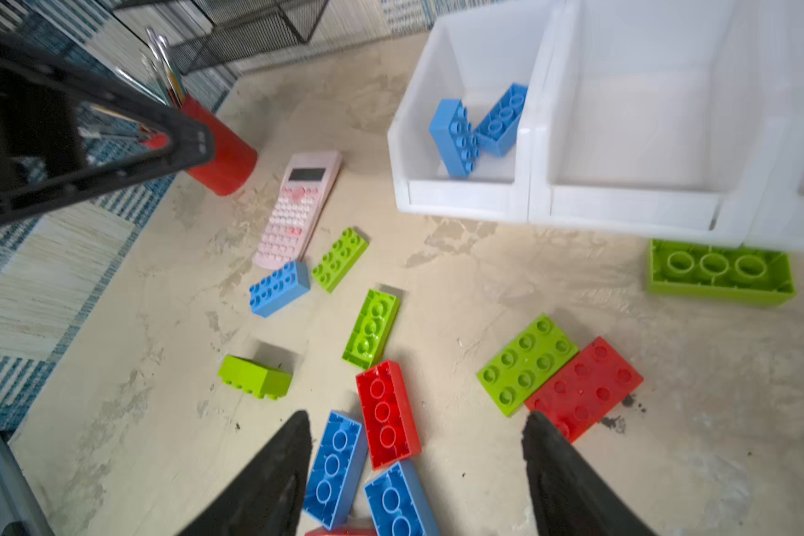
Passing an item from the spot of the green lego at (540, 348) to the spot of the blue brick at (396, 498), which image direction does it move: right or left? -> left
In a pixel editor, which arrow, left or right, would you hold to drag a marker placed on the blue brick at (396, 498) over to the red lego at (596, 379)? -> right
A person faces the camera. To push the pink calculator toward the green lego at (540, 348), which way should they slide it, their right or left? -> left
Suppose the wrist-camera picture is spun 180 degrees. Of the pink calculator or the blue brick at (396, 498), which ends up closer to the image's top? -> the blue brick
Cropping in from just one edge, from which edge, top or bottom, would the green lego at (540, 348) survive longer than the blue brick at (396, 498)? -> bottom
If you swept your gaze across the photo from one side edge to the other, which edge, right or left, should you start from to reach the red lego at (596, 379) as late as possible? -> left
